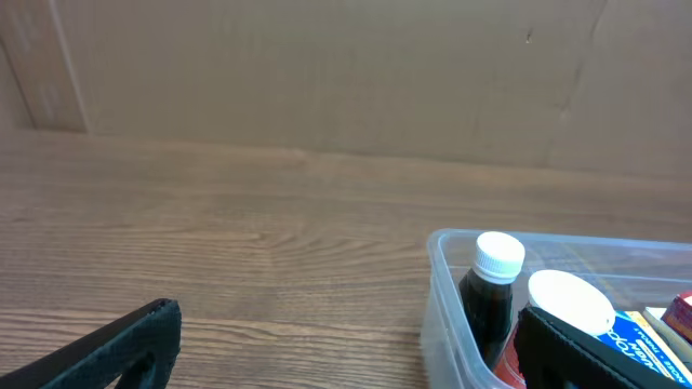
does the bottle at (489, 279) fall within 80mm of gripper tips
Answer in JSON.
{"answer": false}
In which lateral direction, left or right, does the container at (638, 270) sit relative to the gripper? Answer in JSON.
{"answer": "right"}
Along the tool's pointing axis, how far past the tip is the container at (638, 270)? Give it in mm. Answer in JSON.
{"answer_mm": 148}
